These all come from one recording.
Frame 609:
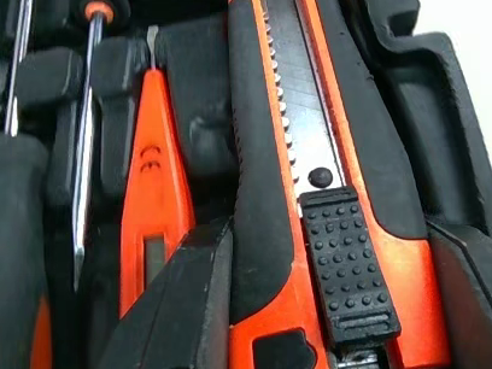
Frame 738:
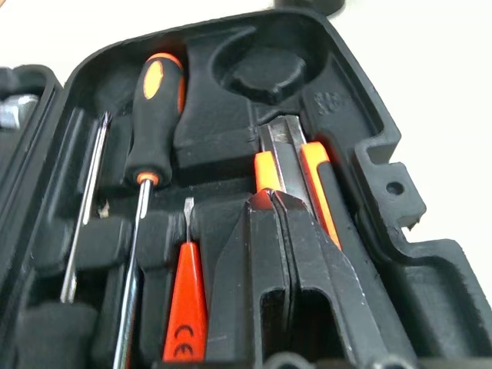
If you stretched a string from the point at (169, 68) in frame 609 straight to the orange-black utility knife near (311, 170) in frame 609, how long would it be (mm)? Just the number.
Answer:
57
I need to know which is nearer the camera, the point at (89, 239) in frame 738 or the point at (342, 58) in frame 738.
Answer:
point at (89, 239) in frame 738
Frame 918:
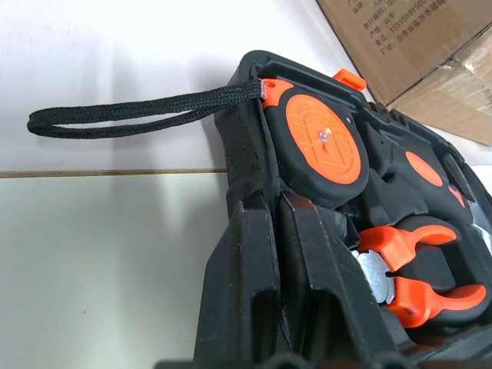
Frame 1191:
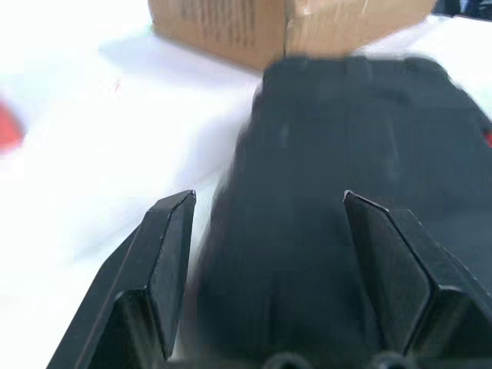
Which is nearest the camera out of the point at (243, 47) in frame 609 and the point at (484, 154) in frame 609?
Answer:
point at (484, 154) in frame 609
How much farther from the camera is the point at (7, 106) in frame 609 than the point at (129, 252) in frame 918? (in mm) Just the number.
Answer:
48
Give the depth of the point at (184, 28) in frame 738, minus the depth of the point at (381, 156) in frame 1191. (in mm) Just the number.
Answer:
30
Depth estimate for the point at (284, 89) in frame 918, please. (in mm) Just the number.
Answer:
128
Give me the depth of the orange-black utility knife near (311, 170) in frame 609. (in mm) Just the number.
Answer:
113
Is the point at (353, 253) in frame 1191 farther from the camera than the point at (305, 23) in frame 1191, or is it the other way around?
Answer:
point at (305, 23) in frame 1191
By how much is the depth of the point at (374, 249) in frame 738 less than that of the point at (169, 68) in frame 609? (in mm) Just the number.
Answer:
50
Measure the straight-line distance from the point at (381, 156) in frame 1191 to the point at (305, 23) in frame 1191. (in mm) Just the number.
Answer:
247
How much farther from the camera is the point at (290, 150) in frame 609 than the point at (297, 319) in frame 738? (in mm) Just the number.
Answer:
57
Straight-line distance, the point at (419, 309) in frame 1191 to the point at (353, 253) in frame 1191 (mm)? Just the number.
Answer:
33
